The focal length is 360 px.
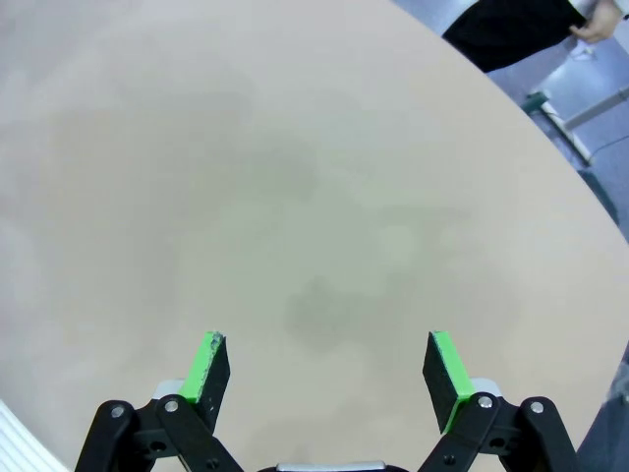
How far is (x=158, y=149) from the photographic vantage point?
0.891ft

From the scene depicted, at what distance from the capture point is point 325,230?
0.28m

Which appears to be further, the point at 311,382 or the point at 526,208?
the point at 526,208

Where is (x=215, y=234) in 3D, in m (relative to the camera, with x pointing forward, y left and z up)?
(0.272, 0.079, 0.007)

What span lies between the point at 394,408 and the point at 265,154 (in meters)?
0.24

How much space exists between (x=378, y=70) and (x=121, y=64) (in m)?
0.25

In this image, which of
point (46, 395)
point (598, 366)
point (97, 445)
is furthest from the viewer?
point (598, 366)

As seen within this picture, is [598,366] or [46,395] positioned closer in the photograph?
[46,395]

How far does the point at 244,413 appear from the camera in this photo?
0.26m

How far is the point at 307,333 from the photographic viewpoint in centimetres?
27.4

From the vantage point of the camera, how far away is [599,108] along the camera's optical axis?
1284 millimetres

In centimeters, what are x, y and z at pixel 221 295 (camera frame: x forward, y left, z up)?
(26.8, 7.4, -4.1)

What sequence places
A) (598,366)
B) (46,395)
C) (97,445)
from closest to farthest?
1. (97,445)
2. (46,395)
3. (598,366)

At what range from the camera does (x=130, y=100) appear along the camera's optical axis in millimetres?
272

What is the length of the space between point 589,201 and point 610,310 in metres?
0.14

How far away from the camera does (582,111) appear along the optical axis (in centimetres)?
136.3

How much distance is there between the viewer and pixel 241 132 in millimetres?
283

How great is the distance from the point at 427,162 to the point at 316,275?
0.14 meters

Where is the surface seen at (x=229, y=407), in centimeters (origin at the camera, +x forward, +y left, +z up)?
(25.9, 7.0, -13.2)

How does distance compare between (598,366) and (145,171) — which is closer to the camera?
(145,171)

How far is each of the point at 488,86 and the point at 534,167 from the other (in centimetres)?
10.0

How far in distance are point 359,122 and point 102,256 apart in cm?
24.7

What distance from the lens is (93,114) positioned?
26.5 cm
